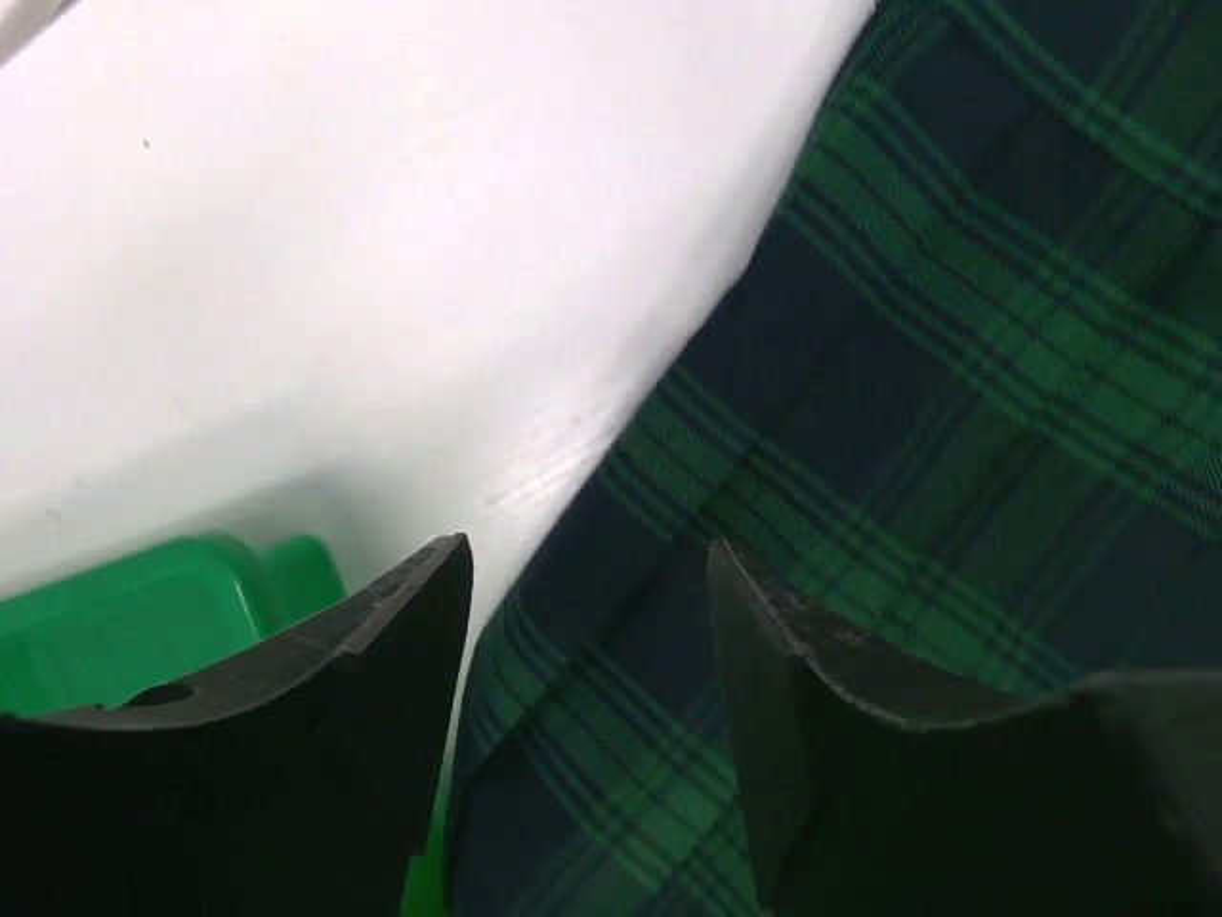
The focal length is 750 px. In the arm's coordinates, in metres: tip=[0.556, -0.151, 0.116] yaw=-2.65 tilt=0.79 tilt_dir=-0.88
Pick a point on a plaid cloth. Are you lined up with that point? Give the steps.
Plaid cloth: pixel (944, 405)
Spot straight below the gripper: (646, 493)
Error right in the picture ≈ 0.082 m
Error up in the picture ≈ 0.025 m
Picture right, in the arm's axes = (cos(yaw), sin(yaw)) = (cos(-2.65), sin(-2.65)) = (-0.882, -0.472)
Picture up, in the arm's axes = (-sin(yaw), cos(yaw)) = (0.472, -0.882)
Move = error right × picture right + error up × picture up = 0.082 × (-0.882, -0.472) + 0.025 × (0.472, -0.882) = (-0.061, -0.061) m
New position = tip + move = (0.556, -0.151) + (-0.061, -0.061) = (0.495, -0.212) m
Distance to move = √((-0.061)² + (-0.061)²) = 0.086 m
Lined up (within 0.02 m)? 0.086 ≥ 0.02, so no
